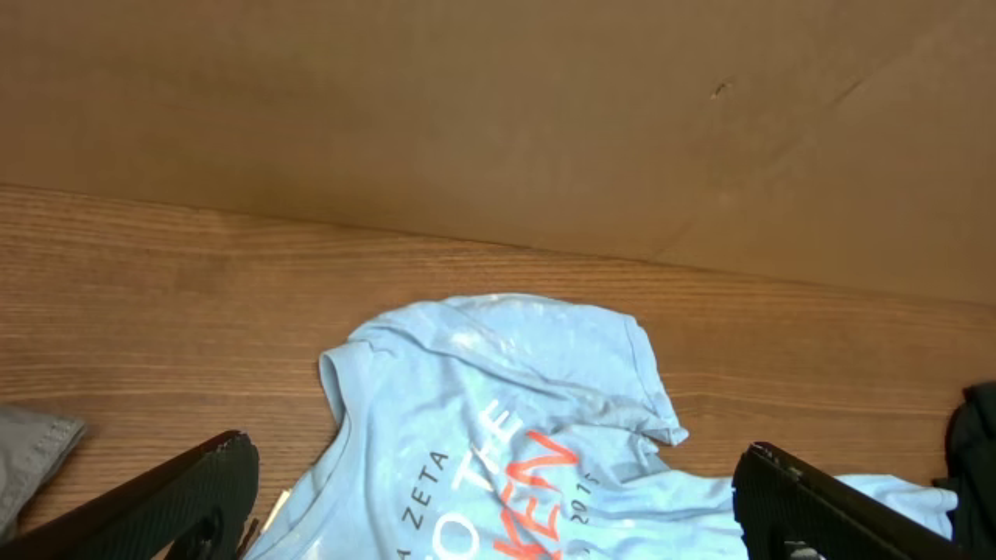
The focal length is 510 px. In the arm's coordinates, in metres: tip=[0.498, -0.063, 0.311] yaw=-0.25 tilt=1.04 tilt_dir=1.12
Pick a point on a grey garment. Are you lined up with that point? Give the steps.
Grey garment: pixel (39, 436)
Spot straight below the gripper: (349, 553)
Error right in the image ≈ -0.181 m
Error up in the image ≈ 0.051 m
Image right, in the arm's axes = (cos(yaw), sin(yaw)) = (cos(-0.25), sin(-0.25)) = (0.969, -0.247)
Image up, in the arm's axes = (-sin(yaw), cos(yaw)) = (0.247, 0.969)
Move = error right × image right + error up × image up = -0.181 × (0.969, -0.247) + 0.051 × (0.247, 0.969) = (-0.163, 0.094) m
Target = tip + move = (0.498, -0.063) + (-0.163, 0.094) = (0.335, 0.031) m
Distance to move = √((-0.163)² + 0.094²) = 0.188 m
Lined up (within 0.02 m)? 0.188 ≥ 0.02, so no
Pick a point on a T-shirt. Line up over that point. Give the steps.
T-shirt: pixel (503, 411)
Spot straight below the gripper: (349, 553)
Error right in the image ≈ 0.111 m
Error up in the image ≈ 0.112 m
Image right, in the arm's axes = (cos(yaw), sin(yaw)) = (cos(-0.25), sin(-0.25)) = (0.969, -0.247)
Image up, in the arm's axes = (-sin(yaw), cos(yaw)) = (0.247, 0.969)
Move = error right × image right + error up × image up = 0.111 × (0.969, -0.247) + 0.112 × (0.247, 0.969) = (0.135, 0.081) m
Target = tip + move = (0.498, -0.063) + (0.135, 0.081) = (0.633, 0.018) m
Distance to move = √(0.135² + 0.081²) = 0.157 m
Already lined up (within 0.02 m)? 0.157 ≥ 0.02, so no
